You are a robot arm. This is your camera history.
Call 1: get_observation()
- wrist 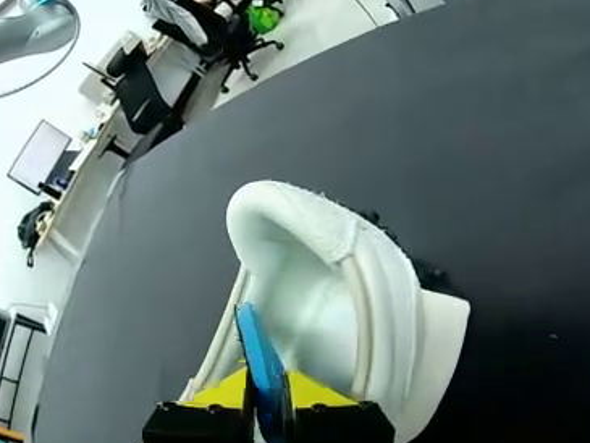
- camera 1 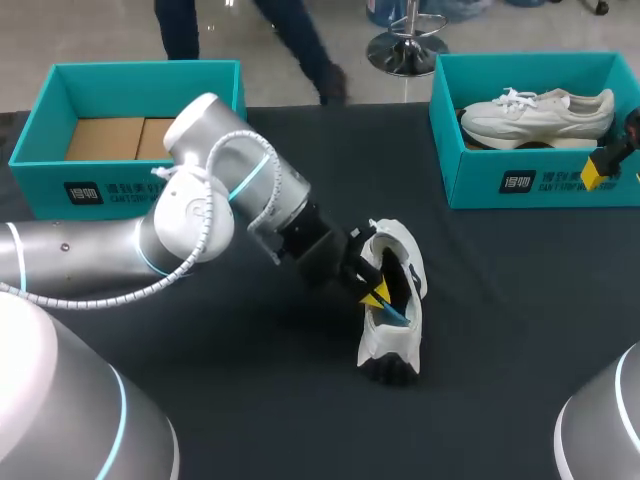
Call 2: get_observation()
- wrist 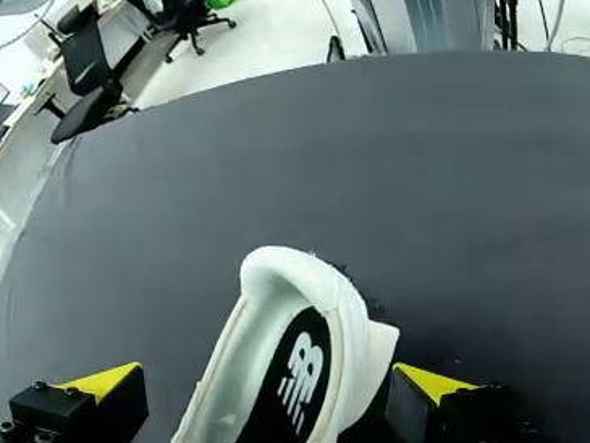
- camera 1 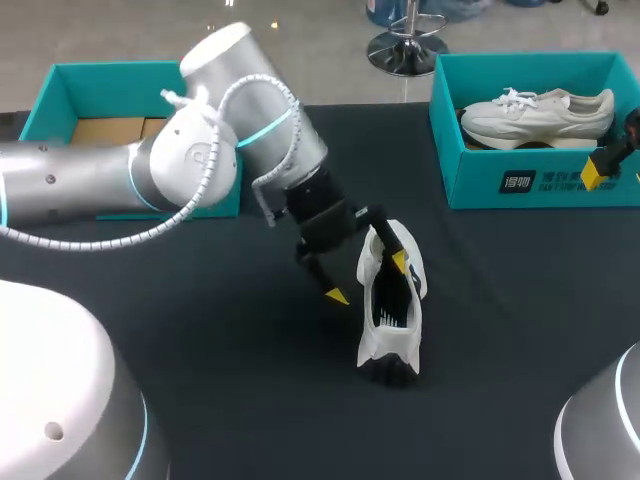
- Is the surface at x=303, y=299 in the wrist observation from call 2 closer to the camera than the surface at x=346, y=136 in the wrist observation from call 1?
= yes
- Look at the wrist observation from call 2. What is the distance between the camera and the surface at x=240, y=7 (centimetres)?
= 276.1
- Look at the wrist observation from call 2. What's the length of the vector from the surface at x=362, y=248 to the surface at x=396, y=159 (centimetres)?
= 9.3
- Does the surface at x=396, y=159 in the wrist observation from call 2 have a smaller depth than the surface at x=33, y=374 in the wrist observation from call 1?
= yes
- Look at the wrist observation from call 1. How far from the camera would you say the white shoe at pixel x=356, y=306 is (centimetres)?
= 10.3
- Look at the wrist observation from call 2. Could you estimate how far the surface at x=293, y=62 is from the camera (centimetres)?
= 183.1
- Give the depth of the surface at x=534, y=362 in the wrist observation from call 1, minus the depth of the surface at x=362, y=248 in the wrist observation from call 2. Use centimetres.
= -14.9
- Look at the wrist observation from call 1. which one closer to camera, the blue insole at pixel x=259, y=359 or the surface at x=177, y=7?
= blue insole at pixel x=259, y=359
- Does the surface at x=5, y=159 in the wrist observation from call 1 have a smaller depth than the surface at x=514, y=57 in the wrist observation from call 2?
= no
